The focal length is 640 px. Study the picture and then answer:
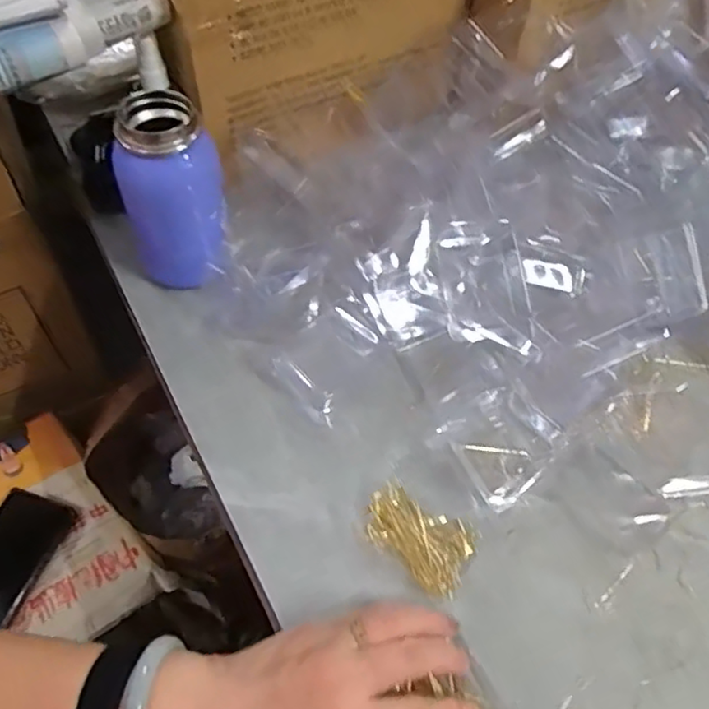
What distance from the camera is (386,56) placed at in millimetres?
603

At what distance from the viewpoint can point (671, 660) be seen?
38.5 centimetres

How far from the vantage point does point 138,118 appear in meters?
0.457

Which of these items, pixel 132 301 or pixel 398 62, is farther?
pixel 398 62

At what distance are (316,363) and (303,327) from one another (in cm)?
3.1

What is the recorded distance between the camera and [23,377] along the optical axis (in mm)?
742

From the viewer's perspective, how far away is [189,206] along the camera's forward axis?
0.471 m

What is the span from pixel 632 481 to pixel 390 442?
0.172 metres

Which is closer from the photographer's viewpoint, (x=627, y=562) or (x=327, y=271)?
(x=627, y=562)

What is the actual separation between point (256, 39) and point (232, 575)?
0.552 metres

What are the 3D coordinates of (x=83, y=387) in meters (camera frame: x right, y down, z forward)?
(-0.340, 0.042, 0.800)

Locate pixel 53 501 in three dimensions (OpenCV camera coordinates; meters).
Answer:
(-0.326, 0.159, 0.691)

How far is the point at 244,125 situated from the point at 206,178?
131 mm

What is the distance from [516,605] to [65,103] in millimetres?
648

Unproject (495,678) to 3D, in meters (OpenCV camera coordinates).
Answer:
(0.081, 0.187, 0.368)

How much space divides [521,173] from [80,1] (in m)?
0.372

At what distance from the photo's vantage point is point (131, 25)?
1.550ft

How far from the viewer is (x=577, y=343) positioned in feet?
1.692

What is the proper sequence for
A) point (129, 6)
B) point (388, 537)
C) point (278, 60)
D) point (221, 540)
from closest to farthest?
point (388, 537) → point (129, 6) → point (278, 60) → point (221, 540)

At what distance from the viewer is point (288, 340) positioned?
1.630 ft

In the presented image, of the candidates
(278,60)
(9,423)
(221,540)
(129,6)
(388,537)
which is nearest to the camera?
(388,537)

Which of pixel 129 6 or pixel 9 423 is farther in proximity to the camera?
pixel 9 423

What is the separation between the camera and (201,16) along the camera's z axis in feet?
1.565
